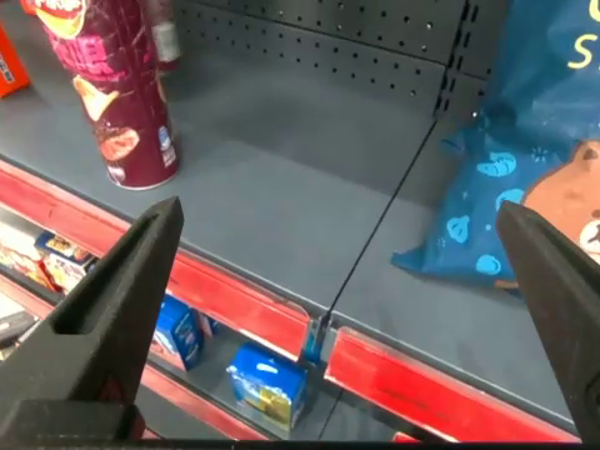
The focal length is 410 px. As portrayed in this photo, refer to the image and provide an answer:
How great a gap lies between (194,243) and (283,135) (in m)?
0.15

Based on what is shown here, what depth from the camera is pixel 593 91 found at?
207 millimetres

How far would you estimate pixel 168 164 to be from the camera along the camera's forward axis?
1.197 ft

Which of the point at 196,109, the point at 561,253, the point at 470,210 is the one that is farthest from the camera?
the point at 196,109

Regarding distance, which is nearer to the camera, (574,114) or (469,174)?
(574,114)

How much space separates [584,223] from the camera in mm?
225

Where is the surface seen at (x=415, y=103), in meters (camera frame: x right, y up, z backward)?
(0.130, 0.136, -0.452)

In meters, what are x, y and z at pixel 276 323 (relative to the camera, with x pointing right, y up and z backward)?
(-0.017, -0.073, -0.305)

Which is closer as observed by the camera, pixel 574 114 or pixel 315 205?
pixel 574 114

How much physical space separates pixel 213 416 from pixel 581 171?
23.82 inches

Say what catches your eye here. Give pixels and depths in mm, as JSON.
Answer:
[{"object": "blue bag", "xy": [565, 188], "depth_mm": 224}]

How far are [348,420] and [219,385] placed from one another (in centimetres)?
20.3

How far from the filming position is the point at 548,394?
249mm

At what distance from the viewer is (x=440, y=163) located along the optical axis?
39.1 centimetres

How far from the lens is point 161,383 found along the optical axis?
0.67 meters

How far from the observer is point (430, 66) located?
416 mm

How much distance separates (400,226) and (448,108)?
0.17 metres

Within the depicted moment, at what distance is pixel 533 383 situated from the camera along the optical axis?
25.4 cm
